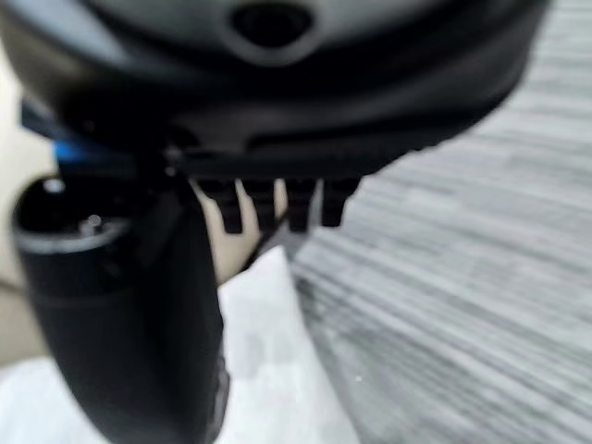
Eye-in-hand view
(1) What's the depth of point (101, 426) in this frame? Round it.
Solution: 8 cm.
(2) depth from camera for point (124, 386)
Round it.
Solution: 7 cm.
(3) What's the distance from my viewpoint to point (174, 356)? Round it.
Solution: 7 cm.
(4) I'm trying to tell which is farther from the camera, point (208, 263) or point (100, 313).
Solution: Point (208, 263).
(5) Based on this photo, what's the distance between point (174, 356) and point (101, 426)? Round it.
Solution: 3 cm.
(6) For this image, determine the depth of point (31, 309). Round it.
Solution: 6 cm.
